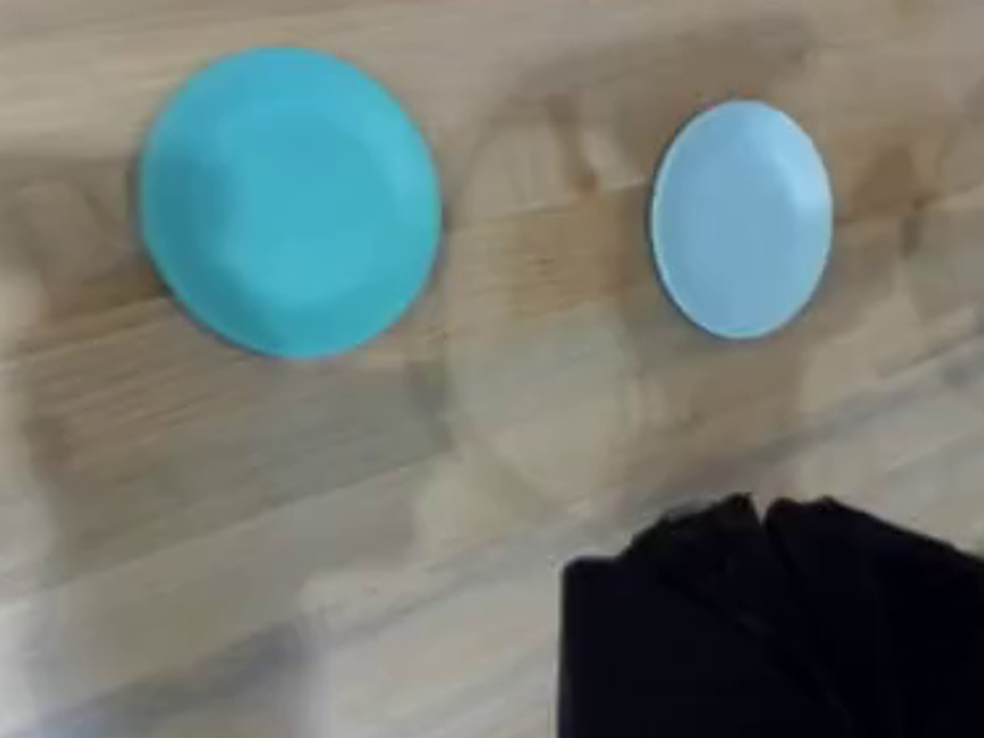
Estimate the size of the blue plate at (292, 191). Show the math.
Actual span ≈ 11.4 cm
Edges: (290, 51), (290, 355)
Span in pixels = 355 - 51 = 304 px
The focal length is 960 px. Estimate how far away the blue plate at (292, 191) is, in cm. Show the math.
Distance = focal length × actual span / span in pixels = 960 × 11.4 / 304 = 36.0 cm
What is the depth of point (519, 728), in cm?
45.8
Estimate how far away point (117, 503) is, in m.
0.358
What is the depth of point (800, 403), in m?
0.521
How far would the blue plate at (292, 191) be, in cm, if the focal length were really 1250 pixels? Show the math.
Distance = focal length × actual span / span in pixels = 1250 × 11.4 / 304 = 46.9 cm
